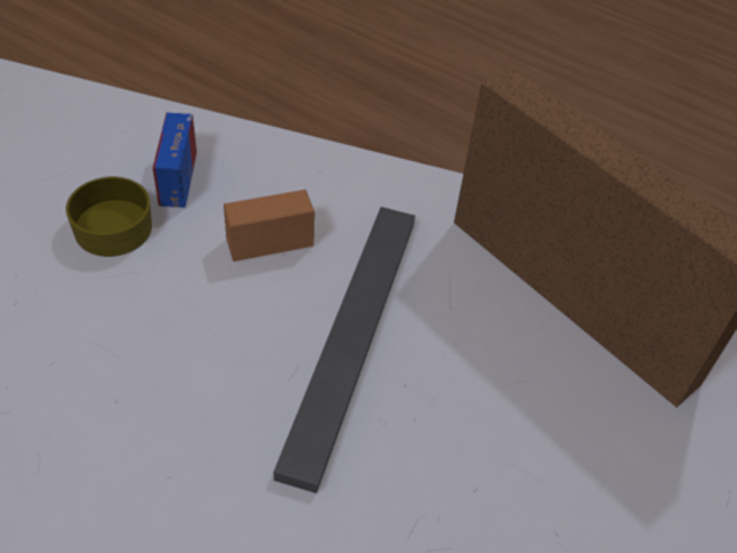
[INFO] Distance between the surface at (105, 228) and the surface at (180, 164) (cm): 6.6
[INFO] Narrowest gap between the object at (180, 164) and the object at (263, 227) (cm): 4.0
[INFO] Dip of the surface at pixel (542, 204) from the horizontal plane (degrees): 90
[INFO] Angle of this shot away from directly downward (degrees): 40
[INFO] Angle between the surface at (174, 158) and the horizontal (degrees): 0
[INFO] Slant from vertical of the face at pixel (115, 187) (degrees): 3
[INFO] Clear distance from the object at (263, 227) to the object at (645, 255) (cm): 9.9
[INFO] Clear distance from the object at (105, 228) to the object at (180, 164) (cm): 0.8
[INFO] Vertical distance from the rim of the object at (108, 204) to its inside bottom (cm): 1.9
